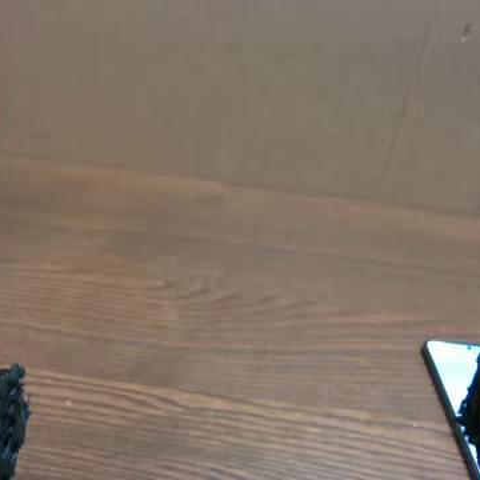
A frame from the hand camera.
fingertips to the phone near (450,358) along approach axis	0.20 m
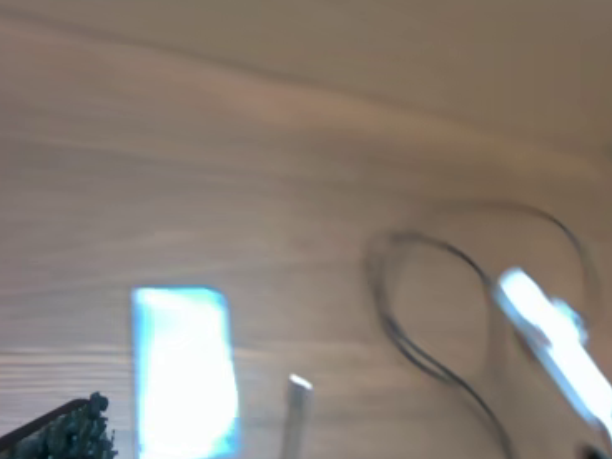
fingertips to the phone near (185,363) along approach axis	0.32 m
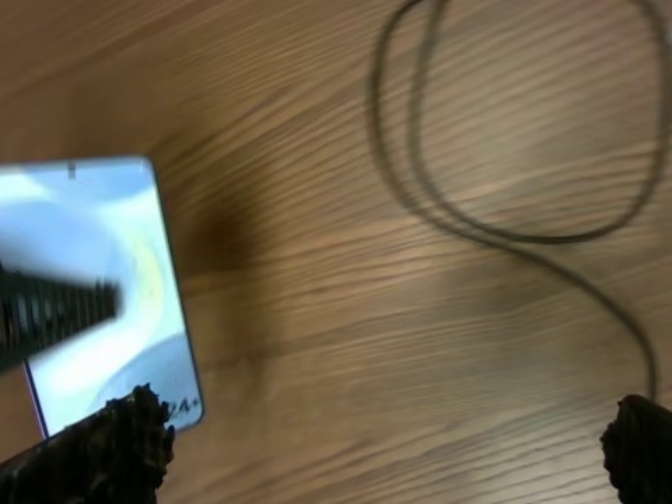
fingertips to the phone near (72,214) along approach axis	0.14 m
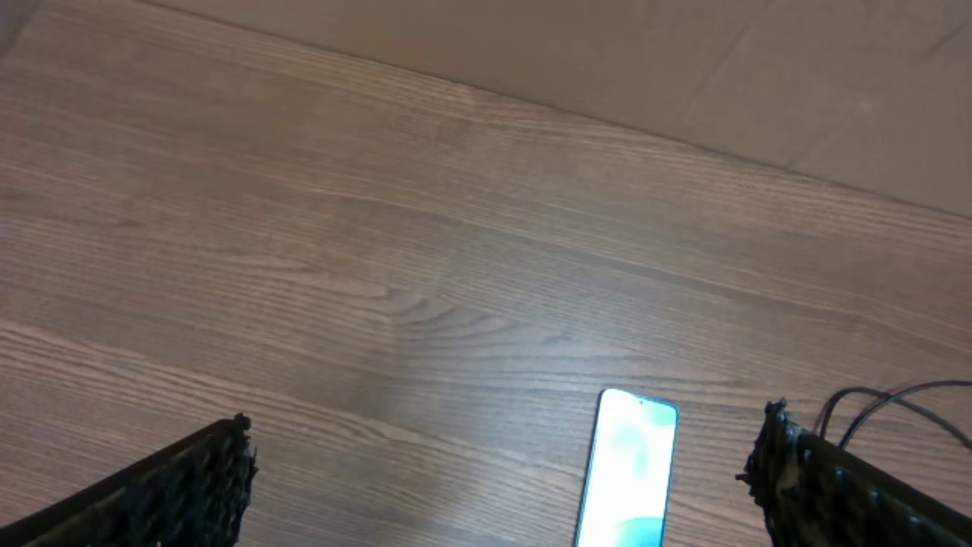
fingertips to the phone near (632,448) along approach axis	0.27 m
